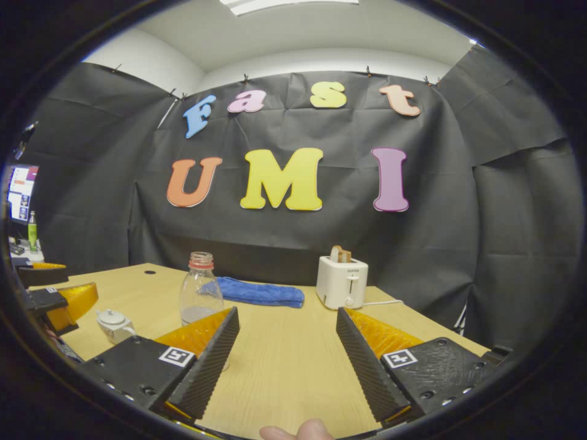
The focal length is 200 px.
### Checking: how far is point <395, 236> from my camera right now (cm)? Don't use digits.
Seventy-four centimetres.

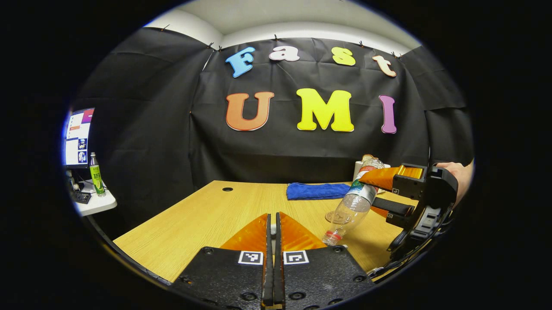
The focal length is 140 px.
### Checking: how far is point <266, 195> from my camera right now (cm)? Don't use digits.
Fifty-two centimetres.

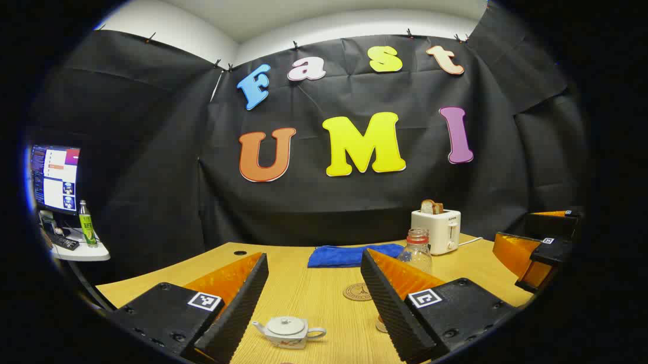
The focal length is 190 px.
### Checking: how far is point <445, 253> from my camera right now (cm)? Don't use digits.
Forty-seven centimetres.

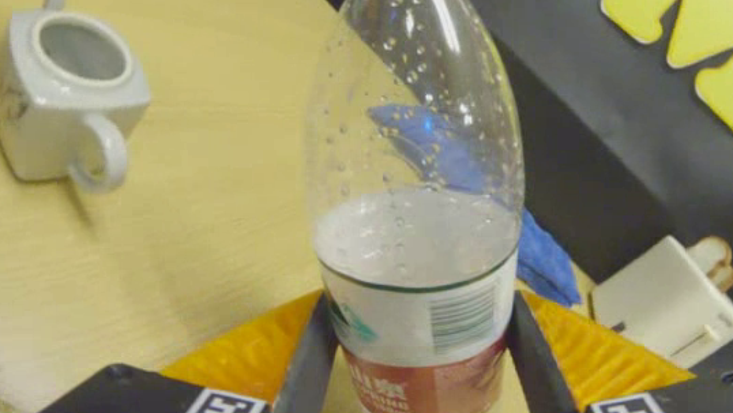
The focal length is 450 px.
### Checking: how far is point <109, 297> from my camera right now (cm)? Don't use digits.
Sixteen centimetres.

